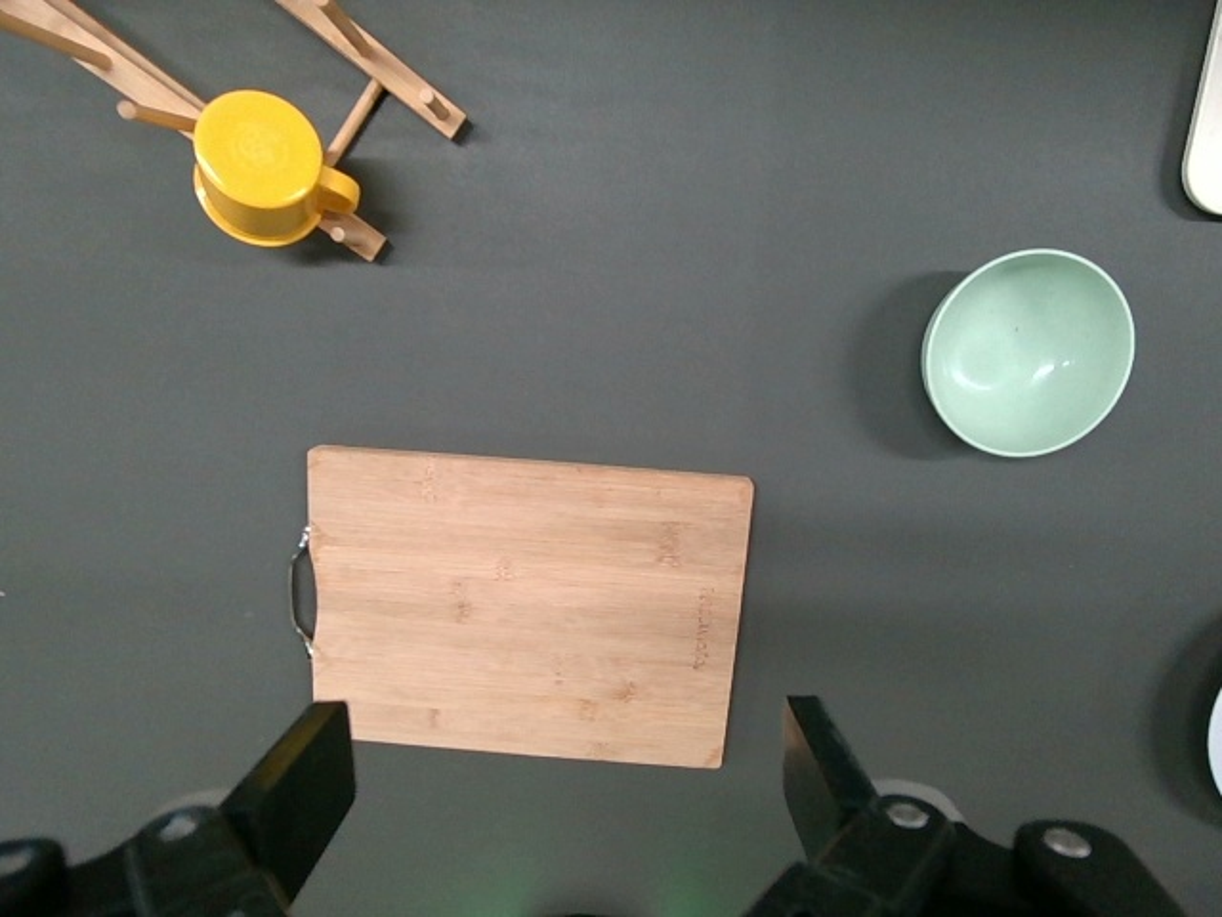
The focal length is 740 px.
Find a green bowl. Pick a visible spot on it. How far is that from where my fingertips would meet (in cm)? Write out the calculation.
Where the fingertips would meet: at (570, 746), depth ≈ 16.4 cm
Green bowl: at (1028, 342), depth ≈ 52.2 cm
Ahead = object depth - fingertip depth = 52.2 - 16.4 = 35.8 cm
Right of the fingertips ≈ 30.3 cm
Down from the fingertips ≈ -15.0 cm
Total distance = √(ahead² + right² + down²) = √(35.8² + 30.3² + (-15.0)²) = 49.2 cm
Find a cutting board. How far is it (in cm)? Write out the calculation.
Location: (516, 606)
Edges: (317, 591), (738, 623)
Size in pixels = √((738 - 317)² + (623 - 591)²) = 422 px
Physical size ≈ 32.7 cm
Distance = focal length · physical size / size in pixels = 740 · 32.7 / 422 = 57.3 cm
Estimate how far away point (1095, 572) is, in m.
0.564
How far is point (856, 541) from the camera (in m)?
0.563
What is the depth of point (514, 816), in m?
0.618
